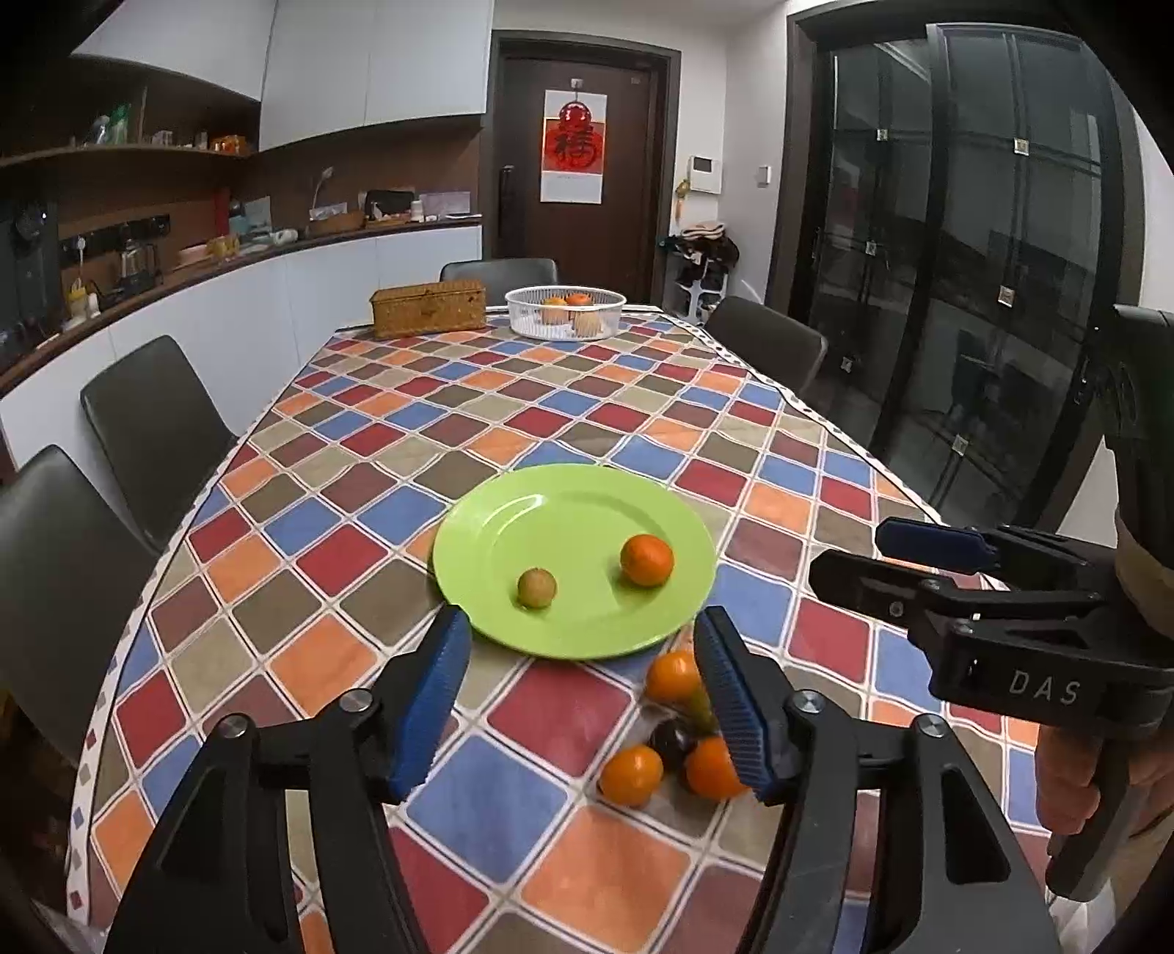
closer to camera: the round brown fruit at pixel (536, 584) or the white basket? round brown fruit
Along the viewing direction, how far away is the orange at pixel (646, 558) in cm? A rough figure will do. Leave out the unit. 32
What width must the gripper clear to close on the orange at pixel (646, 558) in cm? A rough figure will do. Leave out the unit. 4
